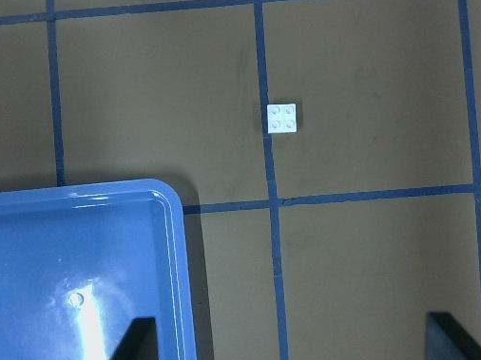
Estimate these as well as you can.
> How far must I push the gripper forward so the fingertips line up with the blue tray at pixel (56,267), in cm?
34.2cm
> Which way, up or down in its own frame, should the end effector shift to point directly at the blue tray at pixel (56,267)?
Down
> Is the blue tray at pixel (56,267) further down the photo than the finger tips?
No
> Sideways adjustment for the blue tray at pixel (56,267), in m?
Left 0.247m
